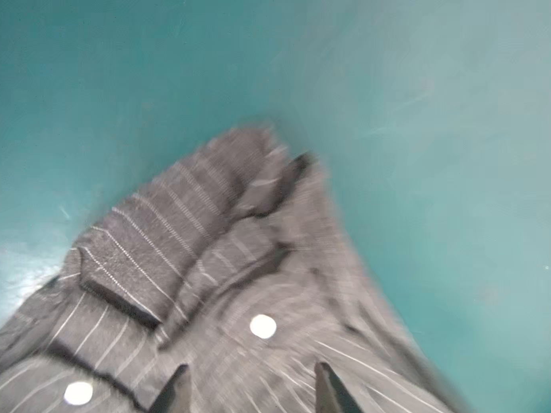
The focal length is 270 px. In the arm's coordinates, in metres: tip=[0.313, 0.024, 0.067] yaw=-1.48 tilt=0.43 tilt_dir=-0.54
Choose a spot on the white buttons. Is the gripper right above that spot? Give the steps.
White buttons: pixel (262, 326)
Spot straight below the gripper: (223, 320)
Gap right in the image ≈ 0.023 m
Gap up in the image ≈ -0.006 m
Image right, in the arm's axes = (cos(yaw), sin(yaw)) = (cos(-1.48), sin(-1.48)) = (0.091, -0.996)
Image up, in the arm's axes = (-sin(yaw), cos(yaw)) = (0.996, 0.091)
Move = gap right × image right + gap up × image up = 0.023 × (0.091, -0.996) + (-0.006) × (0.996, 0.091) = (-0.004, -0.023) m
Target = tip + move = (0.313, 0.024) + (-0.004, -0.023) = (0.309, 0.001) m
Distance to move = √((-0.004)² + (-0.023)²) = 0.023 m
Lined up (within 0.02 m)? 0.023 ≥ 0.02, so no
